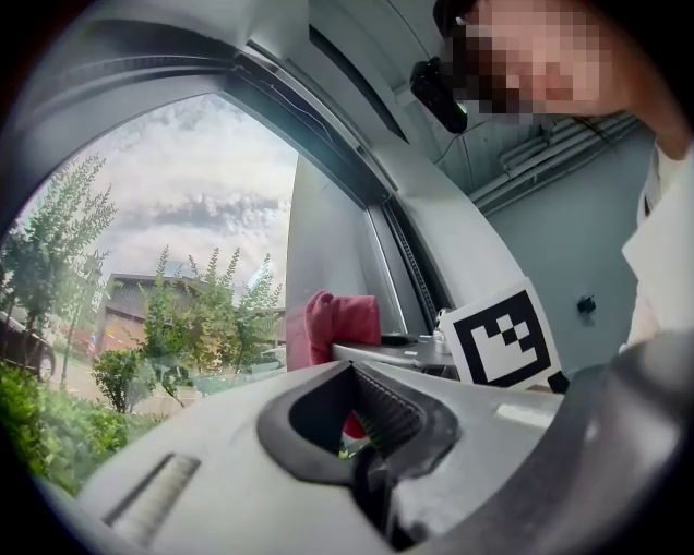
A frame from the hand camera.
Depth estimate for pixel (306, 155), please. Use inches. 17.6 in.
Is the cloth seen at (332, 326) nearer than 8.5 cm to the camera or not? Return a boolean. False
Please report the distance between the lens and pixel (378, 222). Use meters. 0.586 m.
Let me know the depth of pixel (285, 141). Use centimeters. 40.1 cm.
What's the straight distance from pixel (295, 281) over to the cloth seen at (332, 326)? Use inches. 36.5 in.
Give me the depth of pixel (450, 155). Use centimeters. 130.1 cm.
